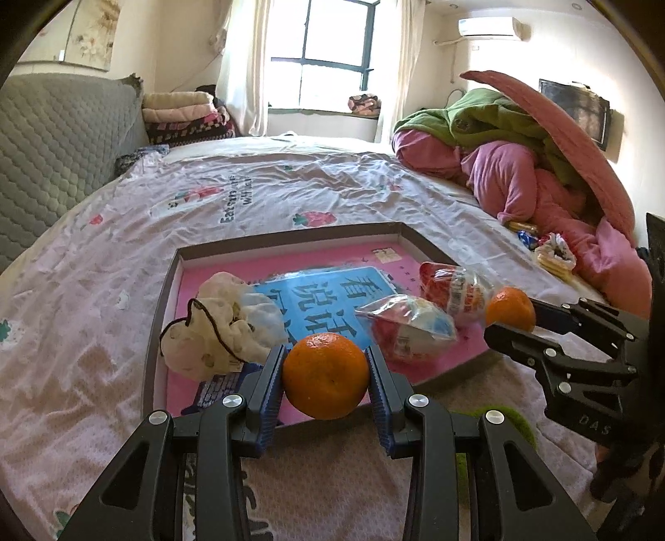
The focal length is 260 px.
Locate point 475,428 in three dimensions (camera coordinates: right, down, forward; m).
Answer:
(0.048, 0.046, 0.064)

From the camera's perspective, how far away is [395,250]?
0.333 metres

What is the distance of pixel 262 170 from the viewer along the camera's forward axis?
60.1 cm

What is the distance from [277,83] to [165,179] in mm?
2932

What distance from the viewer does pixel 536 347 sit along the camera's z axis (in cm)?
10.9

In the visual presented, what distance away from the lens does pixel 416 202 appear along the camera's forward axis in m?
0.505

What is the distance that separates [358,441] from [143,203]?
56.1cm

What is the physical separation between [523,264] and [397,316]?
343mm

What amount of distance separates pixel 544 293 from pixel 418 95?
10.502ft

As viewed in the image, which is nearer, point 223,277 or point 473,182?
point 223,277

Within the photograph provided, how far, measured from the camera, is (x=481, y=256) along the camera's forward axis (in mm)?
372

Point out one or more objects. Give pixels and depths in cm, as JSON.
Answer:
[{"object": "crumpled cloth pouch", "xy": [216, 329], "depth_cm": 13.3}, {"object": "shallow box lid", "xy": [287, 238], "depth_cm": 30.7}]

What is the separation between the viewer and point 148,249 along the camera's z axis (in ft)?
0.971

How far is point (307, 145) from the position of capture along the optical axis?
43.04 inches

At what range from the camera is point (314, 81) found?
255.9 cm

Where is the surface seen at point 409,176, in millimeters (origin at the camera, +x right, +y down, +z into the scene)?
(226, -305, 649)

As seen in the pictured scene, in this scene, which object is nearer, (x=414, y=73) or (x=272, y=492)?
(x=272, y=492)

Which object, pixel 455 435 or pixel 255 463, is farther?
pixel 255 463
